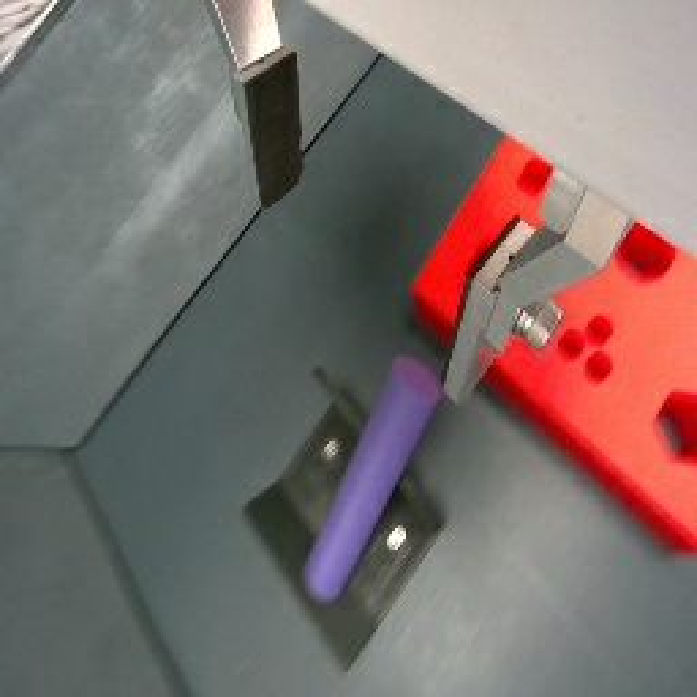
<question>distance from camera to the spot at pixel (387, 254)?
[A] 0.75 meters
[B] 0.40 meters</question>
<answer>B</answer>
<question>How far is the spot at pixel (333, 466) from the spot at pixel (564, 515)?
[A] 0.51 meters
[B] 0.30 meters
[C] 0.18 meters
[D] 0.11 meters</question>
<answer>C</answer>
<question>Now find how far the spot at pixel (352, 385) is from the spot at pixel (298, 426).
[A] 0.11 meters
[B] 0.06 meters
[C] 0.22 meters</question>
<answer>B</answer>
<question>Report the point-to-point distance between the spot at pixel (118, 121) and the spot at pixel (314, 575).
[A] 0.35 meters
[B] 0.17 meters</question>
<answer>A</answer>
<question>How much distance separates the camera from the spot at pixel (314, 575)?
[A] 0.16 meters
[B] 0.04 meters
[C] 0.08 meters
[D] 0.31 meters</question>
<answer>D</answer>
<question>please estimate depth for the spot at pixel (118, 121)
[A] 0.74 meters
[B] 1.42 meters
[C] 2.72 meters
[D] 0.39 meters</question>
<answer>D</answer>
